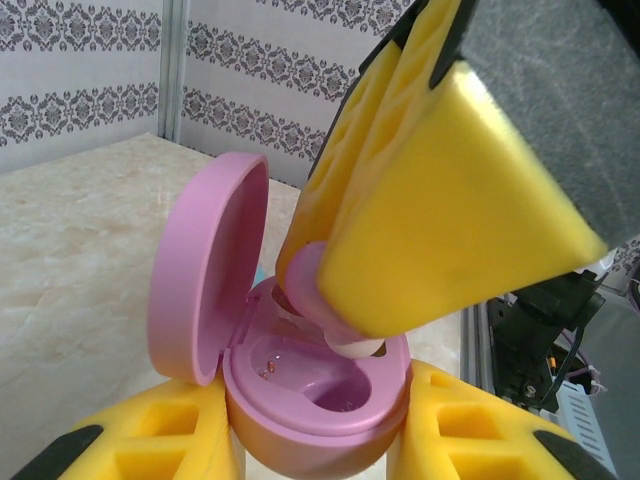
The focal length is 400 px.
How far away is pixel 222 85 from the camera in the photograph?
2.771ft

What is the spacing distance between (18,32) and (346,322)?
717 millimetres

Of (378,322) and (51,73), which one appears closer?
(378,322)

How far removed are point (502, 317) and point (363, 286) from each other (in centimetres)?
56.0

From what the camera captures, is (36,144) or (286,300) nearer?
(286,300)

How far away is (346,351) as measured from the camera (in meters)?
0.079

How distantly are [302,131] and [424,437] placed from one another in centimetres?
81.4

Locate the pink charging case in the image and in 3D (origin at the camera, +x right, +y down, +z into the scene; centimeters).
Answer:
[300, 385], at (-0.2, 2.7, 7.5)

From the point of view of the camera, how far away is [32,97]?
0.604 m

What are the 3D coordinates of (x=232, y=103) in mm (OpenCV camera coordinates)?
(-176, -304, 855)

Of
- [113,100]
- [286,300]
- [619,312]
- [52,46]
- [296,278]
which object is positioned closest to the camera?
[296,278]

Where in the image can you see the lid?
(205, 270)

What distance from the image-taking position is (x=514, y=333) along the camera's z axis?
49.6cm

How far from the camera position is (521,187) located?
51 mm

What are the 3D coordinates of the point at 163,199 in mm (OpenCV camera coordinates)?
(-244, -71, 639)

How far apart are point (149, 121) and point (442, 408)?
942mm

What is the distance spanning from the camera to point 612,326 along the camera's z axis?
2.090 feet

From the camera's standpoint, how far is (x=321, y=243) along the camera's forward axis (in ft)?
0.237

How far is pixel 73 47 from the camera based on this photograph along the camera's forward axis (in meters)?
0.639
